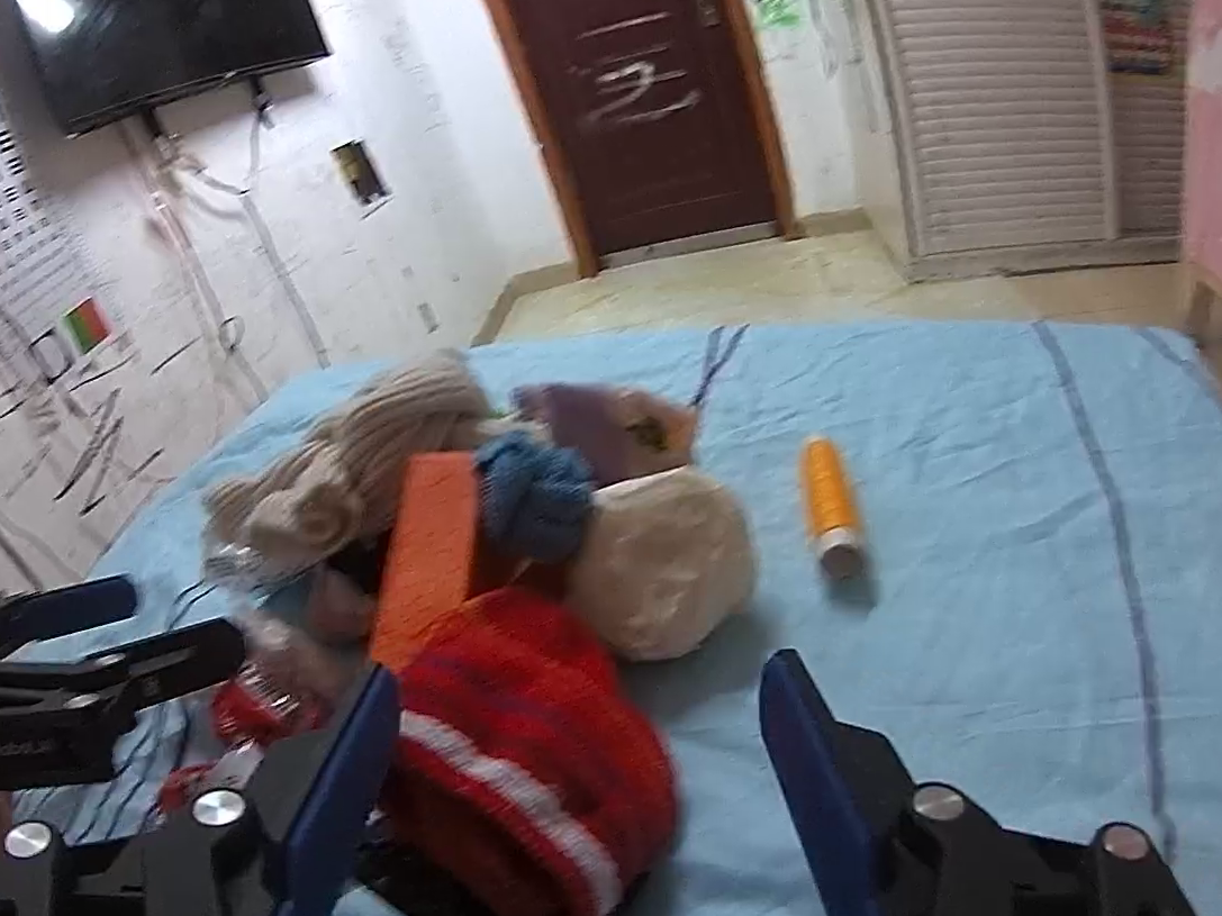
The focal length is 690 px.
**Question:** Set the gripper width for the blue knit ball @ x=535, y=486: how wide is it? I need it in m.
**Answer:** Just about 0.031 m.

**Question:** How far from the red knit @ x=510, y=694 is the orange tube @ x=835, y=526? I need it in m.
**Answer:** About 0.113 m, straight-line.

